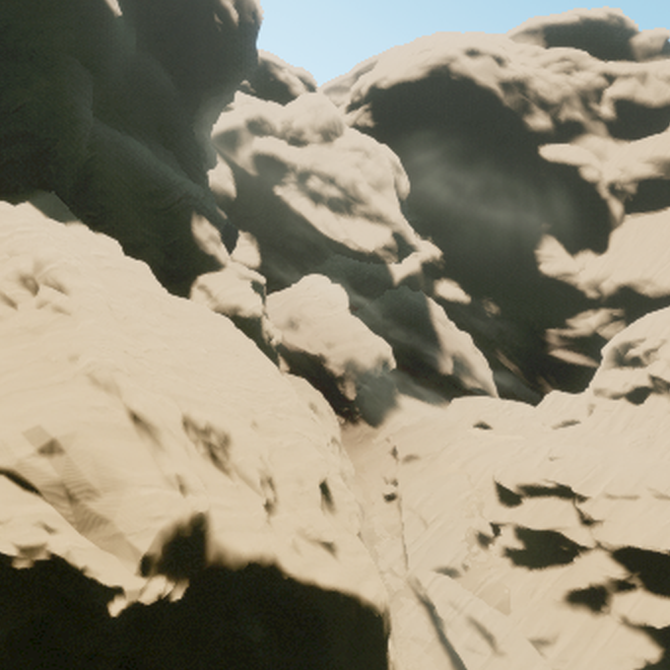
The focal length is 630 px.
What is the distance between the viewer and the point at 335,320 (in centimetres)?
7223

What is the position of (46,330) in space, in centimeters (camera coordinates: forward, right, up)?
(2530, -1235, 22)

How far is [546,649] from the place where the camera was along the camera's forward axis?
140 ft

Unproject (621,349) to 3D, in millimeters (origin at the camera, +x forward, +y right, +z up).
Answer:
(71129, 29055, -1374)

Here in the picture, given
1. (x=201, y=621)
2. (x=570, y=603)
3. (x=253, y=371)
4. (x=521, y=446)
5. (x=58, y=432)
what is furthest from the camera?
(x=521, y=446)

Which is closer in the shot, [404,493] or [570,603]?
[570,603]

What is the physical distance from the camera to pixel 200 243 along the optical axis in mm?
52129

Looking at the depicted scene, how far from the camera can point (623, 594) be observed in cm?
4236

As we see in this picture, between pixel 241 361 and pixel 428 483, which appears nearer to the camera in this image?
pixel 241 361

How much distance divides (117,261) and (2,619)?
2313 centimetres

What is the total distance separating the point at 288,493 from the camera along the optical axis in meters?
30.5

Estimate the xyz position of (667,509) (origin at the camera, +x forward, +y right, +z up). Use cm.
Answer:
(4460, 2075, -1108)

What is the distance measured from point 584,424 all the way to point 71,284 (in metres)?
55.3

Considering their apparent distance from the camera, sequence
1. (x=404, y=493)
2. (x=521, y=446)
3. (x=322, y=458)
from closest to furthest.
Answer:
(x=322, y=458)
(x=404, y=493)
(x=521, y=446)

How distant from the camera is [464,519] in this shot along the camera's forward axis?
5178 centimetres

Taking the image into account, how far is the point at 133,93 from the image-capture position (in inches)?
2128

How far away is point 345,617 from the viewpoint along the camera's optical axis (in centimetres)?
2930

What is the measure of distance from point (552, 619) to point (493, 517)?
8.95 metres

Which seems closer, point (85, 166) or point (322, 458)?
point (322, 458)

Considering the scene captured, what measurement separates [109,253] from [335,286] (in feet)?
149

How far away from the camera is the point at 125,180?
48383 millimetres

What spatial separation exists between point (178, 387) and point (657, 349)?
178ft

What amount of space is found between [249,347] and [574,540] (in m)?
25.8
